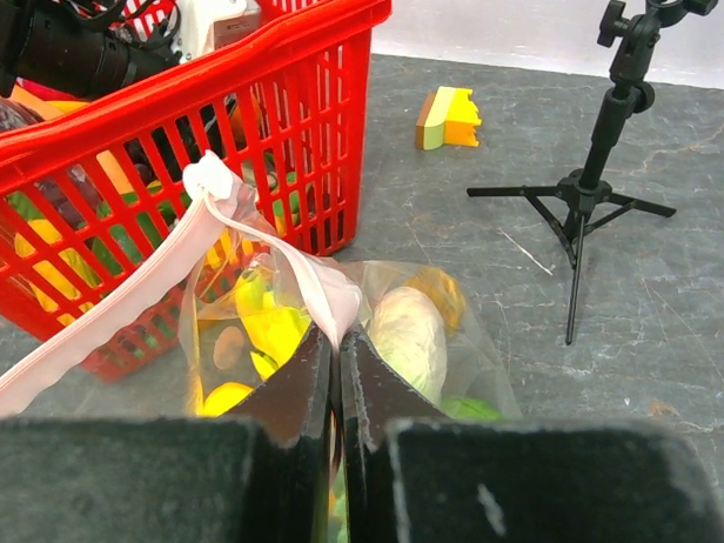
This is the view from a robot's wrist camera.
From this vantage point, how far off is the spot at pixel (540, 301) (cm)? Roughly 43.5 cm from the viewpoint.
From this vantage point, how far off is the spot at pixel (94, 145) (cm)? Roughly 24.0 cm from the viewpoint.
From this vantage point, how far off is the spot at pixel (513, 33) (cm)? Roughly 66.1 cm from the viewpoint.
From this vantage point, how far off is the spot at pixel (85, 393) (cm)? Roughly 40.7 cm from the viewpoint.
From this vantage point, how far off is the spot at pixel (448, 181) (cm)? Roughly 53.7 cm from the viewpoint.
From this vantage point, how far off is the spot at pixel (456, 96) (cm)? Roughly 57.5 cm from the viewpoint.
